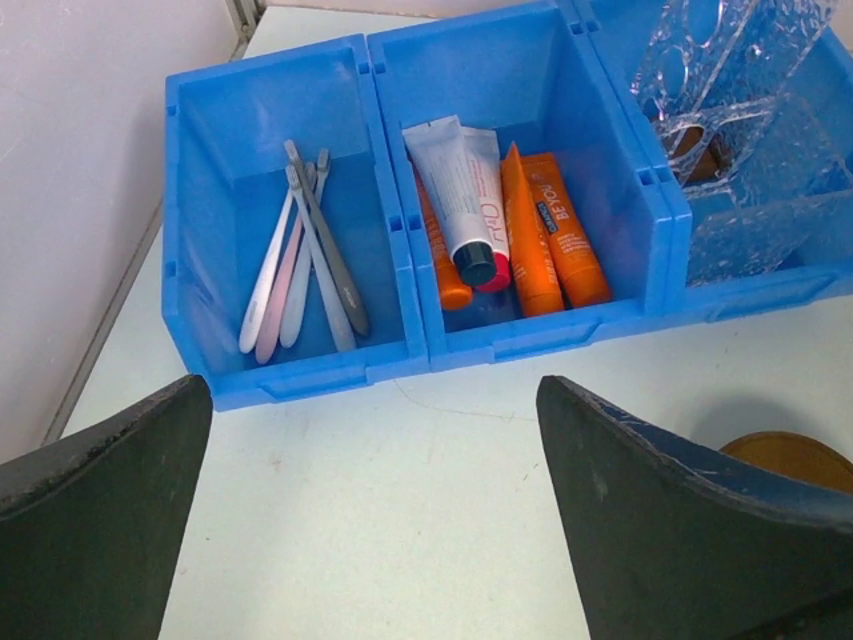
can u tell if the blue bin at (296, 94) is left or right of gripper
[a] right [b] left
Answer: b
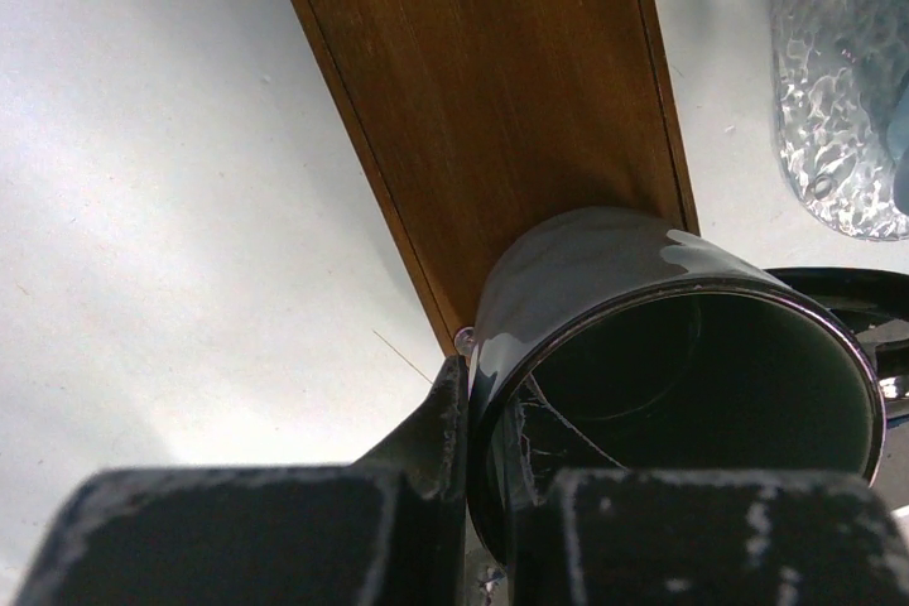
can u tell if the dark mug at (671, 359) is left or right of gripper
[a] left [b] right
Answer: b
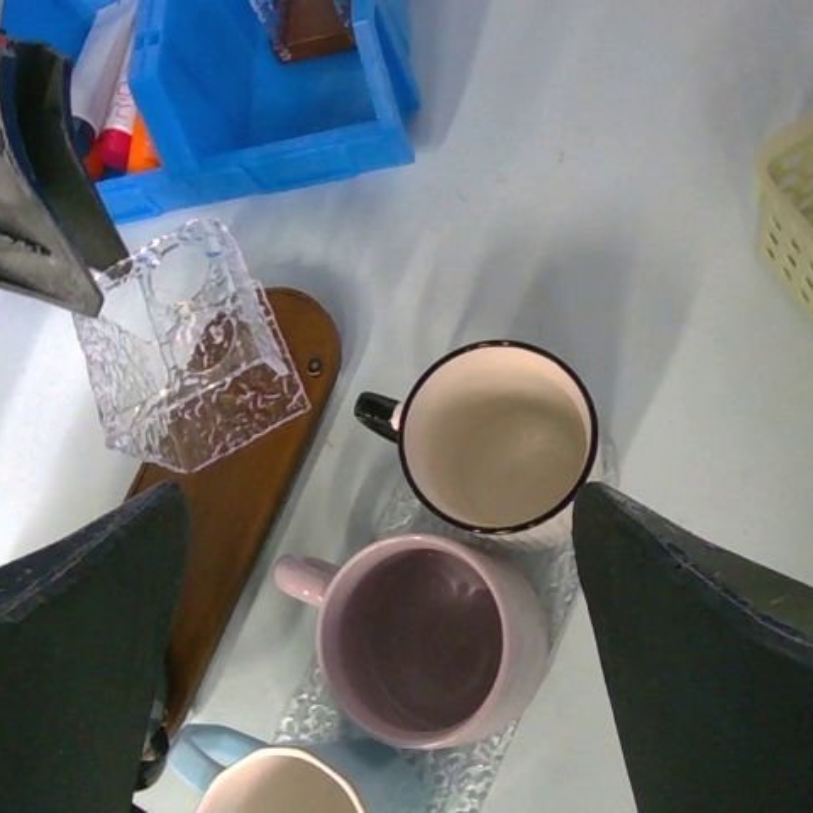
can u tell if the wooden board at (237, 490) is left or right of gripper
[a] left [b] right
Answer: a
